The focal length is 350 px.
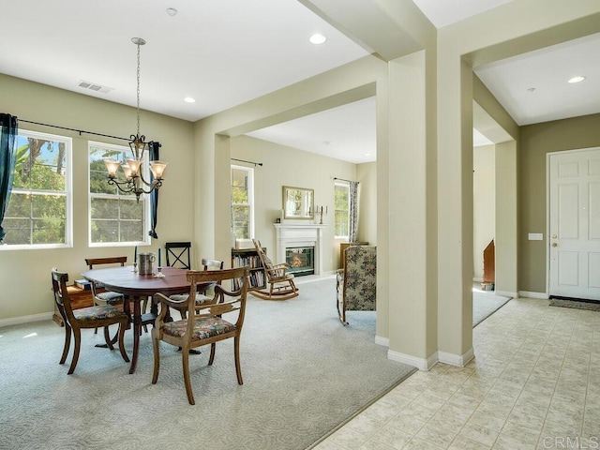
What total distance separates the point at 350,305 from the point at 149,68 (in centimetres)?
356

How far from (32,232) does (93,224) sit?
69cm

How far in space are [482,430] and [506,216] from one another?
4685mm

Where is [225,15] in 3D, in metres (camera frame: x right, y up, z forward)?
(-0.64, 1.79, 2.99)

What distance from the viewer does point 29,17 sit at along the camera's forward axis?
9.83ft

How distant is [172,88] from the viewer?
4.52 m

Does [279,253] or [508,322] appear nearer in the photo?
[508,322]

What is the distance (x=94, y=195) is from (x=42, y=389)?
2970 millimetres

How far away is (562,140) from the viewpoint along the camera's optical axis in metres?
5.58

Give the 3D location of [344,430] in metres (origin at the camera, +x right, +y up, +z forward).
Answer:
(0.26, -1.22, 2.07)

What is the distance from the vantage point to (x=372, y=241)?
9.19 metres

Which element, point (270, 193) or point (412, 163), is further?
point (270, 193)

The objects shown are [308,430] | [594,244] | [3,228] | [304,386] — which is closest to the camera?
[308,430]

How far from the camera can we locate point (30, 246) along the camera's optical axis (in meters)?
4.34

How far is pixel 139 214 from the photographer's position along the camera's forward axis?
211 inches

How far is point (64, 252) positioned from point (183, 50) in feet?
9.95

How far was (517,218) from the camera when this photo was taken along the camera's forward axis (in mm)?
5781

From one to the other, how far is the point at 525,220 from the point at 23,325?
7459 mm

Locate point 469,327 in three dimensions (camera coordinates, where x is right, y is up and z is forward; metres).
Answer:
(1.53, -0.93, 3.16)

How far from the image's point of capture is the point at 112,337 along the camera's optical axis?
3725 millimetres

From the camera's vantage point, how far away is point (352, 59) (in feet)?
12.2

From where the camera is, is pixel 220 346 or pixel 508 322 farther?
pixel 508 322

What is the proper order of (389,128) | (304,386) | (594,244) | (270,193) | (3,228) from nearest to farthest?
(304,386)
(389,128)
(3,228)
(594,244)
(270,193)
